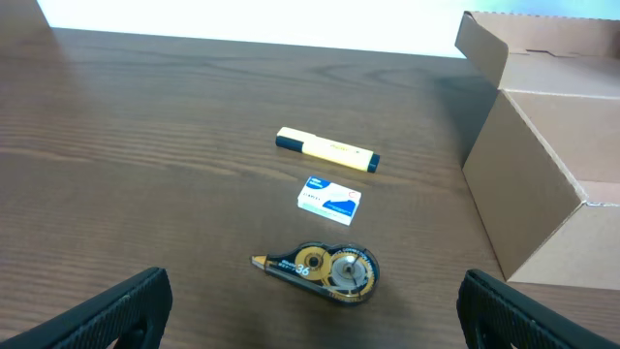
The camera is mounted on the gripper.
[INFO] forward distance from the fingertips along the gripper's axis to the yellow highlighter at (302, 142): 25.8 cm
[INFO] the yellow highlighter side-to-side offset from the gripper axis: 1.1 cm left
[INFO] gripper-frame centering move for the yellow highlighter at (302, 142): 1.1 cm left / 4.8 cm down
